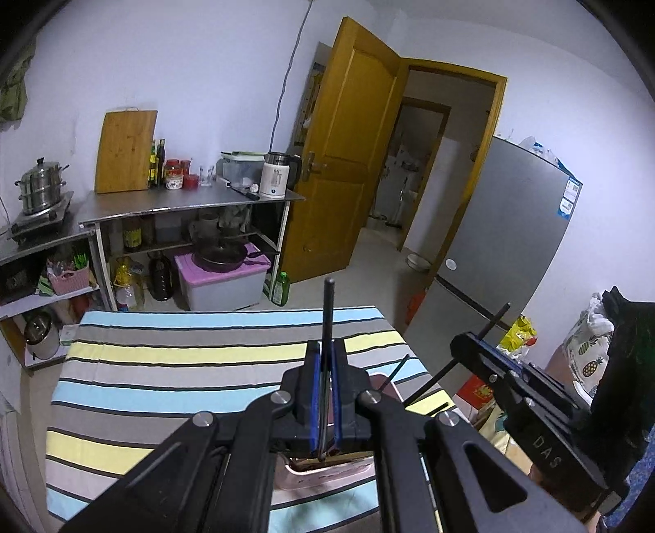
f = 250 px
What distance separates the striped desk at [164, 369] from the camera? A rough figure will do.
35 cm
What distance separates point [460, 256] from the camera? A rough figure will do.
108 cm
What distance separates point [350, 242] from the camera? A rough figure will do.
218 cm
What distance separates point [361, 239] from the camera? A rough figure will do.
314 cm
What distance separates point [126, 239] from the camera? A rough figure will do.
102 cm
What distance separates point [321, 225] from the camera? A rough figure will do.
179 cm
